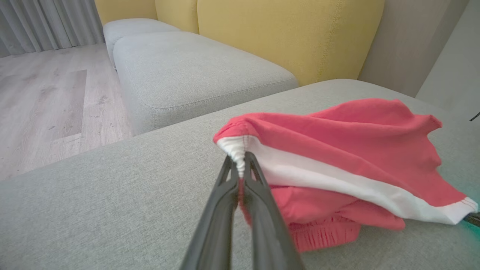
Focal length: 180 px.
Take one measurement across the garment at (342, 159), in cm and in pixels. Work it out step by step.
Physical span ≈ 11.9 cm
Edges: (333, 107), (356, 235)
Apparent span = √((356 - 333)² + (235 - 107)²) = 130 px
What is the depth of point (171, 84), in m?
0.522
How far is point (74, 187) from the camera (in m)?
0.211
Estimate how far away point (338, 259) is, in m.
0.155
